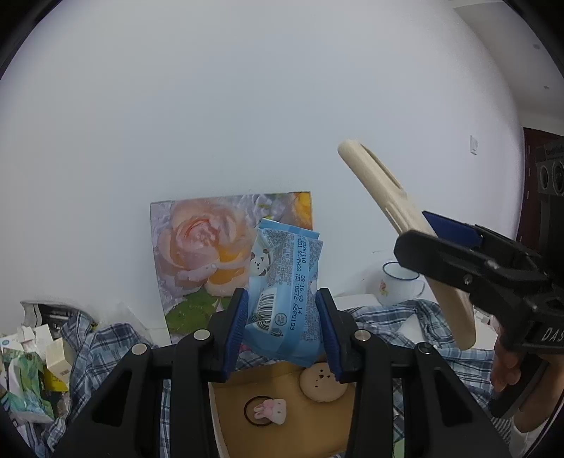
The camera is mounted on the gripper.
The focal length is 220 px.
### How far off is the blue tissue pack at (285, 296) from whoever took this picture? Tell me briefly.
3.7 inches, roughly.

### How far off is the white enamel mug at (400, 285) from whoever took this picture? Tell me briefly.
18.5 inches, roughly.

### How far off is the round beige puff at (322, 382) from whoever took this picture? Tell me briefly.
11.7 inches, roughly.

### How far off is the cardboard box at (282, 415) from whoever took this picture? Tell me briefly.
9.0 inches, roughly.

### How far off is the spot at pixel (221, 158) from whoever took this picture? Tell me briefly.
14.8 inches, roughly.

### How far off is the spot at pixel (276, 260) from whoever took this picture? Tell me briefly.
4.2 inches, roughly.

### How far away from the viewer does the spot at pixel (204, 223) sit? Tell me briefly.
Looks like 14.0 inches.

